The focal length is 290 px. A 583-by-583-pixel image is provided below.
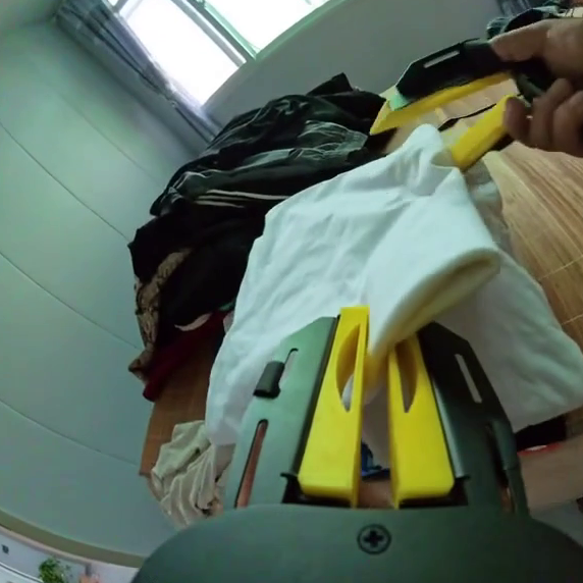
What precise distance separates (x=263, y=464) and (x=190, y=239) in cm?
79.0

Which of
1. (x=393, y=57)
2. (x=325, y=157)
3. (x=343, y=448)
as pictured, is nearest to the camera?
(x=343, y=448)

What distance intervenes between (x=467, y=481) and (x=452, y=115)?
102.6 centimetres

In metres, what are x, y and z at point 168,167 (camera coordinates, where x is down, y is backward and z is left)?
(-1.082, -2.402, 1.138)

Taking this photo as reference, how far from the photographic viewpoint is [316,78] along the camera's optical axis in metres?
1.982

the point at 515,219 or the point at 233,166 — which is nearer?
the point at 515,219

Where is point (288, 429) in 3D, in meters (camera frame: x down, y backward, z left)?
(0.037, -0.073, 0.002)

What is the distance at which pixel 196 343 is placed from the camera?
0.941 metres

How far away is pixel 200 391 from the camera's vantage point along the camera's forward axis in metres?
0.799

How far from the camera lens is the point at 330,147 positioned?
0.756 meters

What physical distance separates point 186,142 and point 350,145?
244.2 centimetres

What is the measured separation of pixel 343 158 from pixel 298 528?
0.762m

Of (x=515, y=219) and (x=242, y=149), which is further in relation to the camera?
(x=242, y=149)

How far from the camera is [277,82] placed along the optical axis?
2069mm

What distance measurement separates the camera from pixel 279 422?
75mm

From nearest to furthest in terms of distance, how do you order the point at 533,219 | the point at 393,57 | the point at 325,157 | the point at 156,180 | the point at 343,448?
the point at 343,448 → the point at 533,219 → the point at 325,157 → the point at 393,57 → the point at 156,180

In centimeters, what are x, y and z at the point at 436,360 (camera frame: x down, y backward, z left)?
(2.3, -8.4, -4.7)

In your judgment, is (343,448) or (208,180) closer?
(343,448)

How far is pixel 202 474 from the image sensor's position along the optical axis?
583 millimetres

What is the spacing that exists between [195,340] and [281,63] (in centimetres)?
222.8

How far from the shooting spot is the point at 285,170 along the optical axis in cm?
71.0

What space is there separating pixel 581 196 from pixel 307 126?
0.798 metres

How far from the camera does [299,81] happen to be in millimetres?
2025
